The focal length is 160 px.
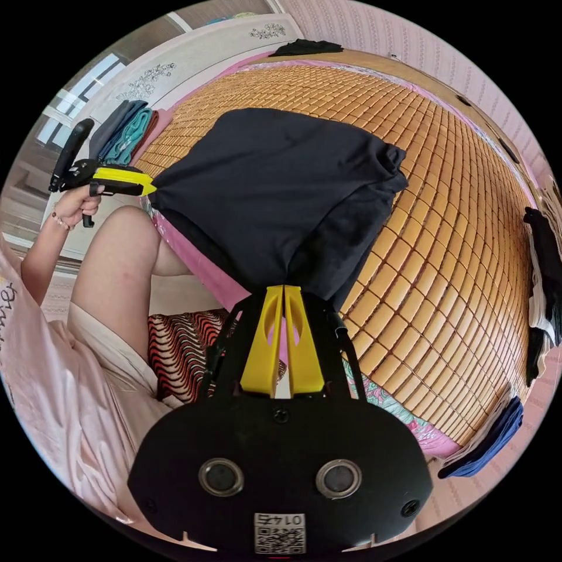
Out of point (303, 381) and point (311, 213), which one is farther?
point (311, 213)

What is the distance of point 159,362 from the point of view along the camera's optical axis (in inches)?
9.95

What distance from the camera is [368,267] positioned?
0.182 metres

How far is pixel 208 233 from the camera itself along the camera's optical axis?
9.36 inches

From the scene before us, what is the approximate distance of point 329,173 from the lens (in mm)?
194

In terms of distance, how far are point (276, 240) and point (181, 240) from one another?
0.627 feet

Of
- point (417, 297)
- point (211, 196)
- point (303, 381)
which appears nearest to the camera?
point (303, 381)

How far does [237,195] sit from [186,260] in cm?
15.1

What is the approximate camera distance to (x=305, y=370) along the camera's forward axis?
64mm

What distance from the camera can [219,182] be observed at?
232 millimetres

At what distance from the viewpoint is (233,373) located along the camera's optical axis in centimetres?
6.1

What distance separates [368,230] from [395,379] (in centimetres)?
18.8

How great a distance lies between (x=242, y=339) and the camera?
76mm

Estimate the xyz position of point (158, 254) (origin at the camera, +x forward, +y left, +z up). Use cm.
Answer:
(33.2, 30.3, 7.7)

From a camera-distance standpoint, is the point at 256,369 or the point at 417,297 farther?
the point at 417,297

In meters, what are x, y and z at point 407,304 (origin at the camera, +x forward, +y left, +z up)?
(0.166, -0.152, -0.021)

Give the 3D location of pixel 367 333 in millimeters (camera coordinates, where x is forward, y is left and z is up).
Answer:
(176, -101, -55)

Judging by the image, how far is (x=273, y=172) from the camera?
8.38 inches

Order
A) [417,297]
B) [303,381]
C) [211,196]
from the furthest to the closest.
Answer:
[211,196], [417,297], [303,381]

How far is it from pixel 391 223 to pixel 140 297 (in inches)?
18.46

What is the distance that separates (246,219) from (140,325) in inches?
11.69

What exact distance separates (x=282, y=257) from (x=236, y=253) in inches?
2.63

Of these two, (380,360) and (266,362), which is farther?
(380,360)
